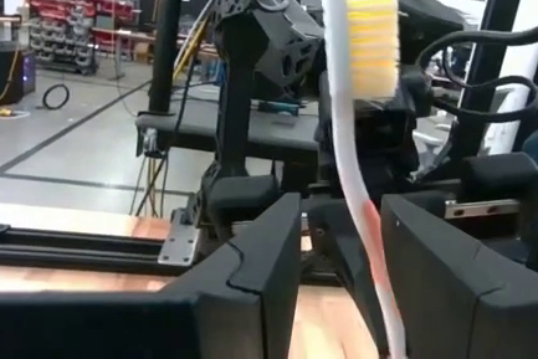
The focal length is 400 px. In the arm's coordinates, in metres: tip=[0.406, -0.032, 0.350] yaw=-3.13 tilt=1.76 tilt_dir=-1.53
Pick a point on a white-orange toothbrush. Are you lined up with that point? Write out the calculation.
White-orange toothbrush: at (358, 62)
Where the gripper would land if lowered vertically: (342, 209)
Error right in the picture ≈ -0.004 m
Error up in the picture ≈ -0.007 m (measured parallel to the ground, though from here the point appears above the landing spot)
Picture right, in the arm's axes = (cos(yaw), sin(yaw)) = (cos(-3.13), sin(-3.13)) = (-1.000, -0.012)
Picture up, in the arm's axes = (-sin(yaw), cos(yaw)) = (0.012, -1.000)
Move = error right · picture right + error up · picture up = -0.004 · (-1.000, -0.012) + (-0.007) · (0.012, -1.000) = (0.004, 0.007) m
Target = tip + move = (0.406, -0.032) + (0.004, 0.007) = (0.410, -0.025) m
Distance to move = √(0.004² + 0.007²) = 0.008 m
Lined up (within 0.02 m)? 0.008 < 0.02, so yes
